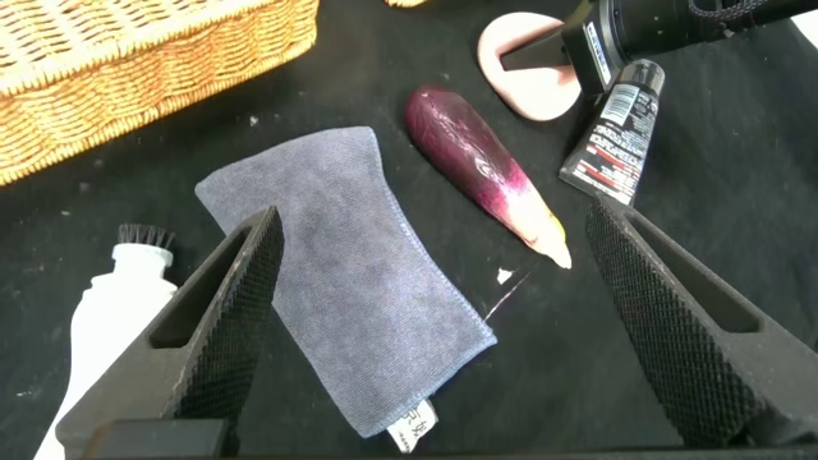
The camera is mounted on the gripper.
> How wide is the purple vegetable, for grasping purposes, in mm?
Something like 40 millimetres.
> Please, the length of the purple vegetable, in mm?
Maybe 172 millimetres.
> Which is closest to the camera between the purple vegetable and the grey towel?
That would be the grey towel.
